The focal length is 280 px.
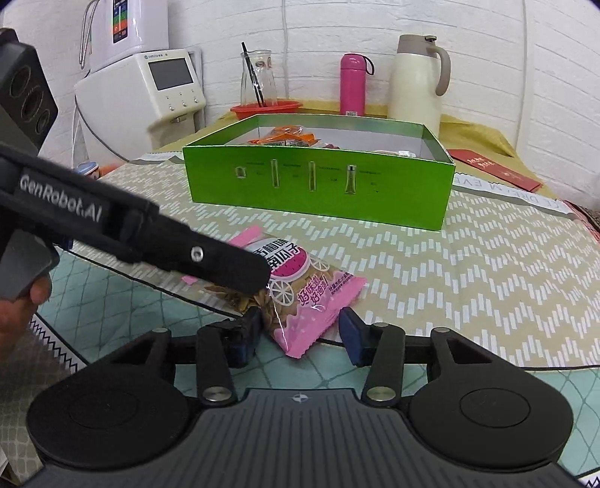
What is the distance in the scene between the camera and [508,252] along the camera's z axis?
0.216m

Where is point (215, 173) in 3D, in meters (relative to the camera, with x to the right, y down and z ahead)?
(-0.090, -0.075, 0.281)

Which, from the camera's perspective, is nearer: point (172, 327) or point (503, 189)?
point (172, 327)

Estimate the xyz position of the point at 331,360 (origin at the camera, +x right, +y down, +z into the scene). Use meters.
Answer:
(0.017, 0.064, 0.145)

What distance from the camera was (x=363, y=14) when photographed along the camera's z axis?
1.731 feet

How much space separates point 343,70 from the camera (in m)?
0.579

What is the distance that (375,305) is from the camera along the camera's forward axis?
177 mm

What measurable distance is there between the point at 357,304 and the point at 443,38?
719mm

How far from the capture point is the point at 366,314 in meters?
0.171

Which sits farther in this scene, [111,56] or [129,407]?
[111,56]

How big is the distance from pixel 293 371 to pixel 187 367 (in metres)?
0.058

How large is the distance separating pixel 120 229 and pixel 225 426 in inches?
2.60

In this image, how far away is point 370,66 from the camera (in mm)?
595

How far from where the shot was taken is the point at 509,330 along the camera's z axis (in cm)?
14.6

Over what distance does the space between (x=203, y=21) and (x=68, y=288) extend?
0.879 meters

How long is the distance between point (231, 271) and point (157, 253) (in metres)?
0.030

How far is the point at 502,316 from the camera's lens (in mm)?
157

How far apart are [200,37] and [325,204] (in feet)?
2.690

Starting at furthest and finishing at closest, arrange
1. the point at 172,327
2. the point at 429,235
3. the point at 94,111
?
the point at 94,111, the point at 429,235, the point at 172,327

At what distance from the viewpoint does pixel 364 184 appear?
9.60 inches

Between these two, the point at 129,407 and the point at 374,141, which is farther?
the point at 374,141

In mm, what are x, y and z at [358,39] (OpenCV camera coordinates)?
(151, -530, 574)

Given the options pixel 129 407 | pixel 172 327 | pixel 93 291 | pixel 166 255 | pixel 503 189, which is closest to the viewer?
pixel 129 407
